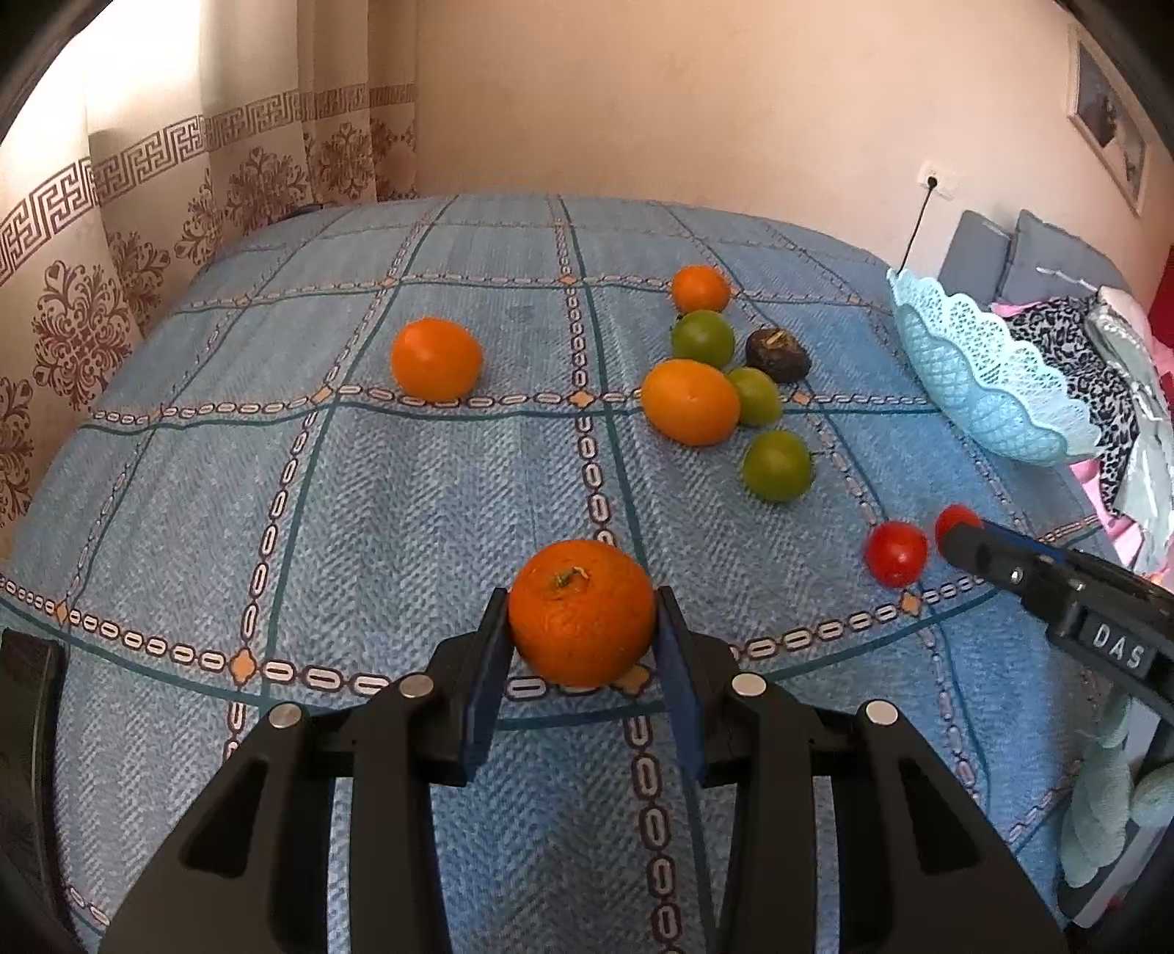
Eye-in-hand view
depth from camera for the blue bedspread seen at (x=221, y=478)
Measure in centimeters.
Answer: 15 cm.
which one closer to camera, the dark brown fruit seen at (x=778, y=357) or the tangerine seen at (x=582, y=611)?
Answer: The tangerine.
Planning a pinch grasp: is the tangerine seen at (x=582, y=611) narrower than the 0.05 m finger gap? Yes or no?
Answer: Yes.
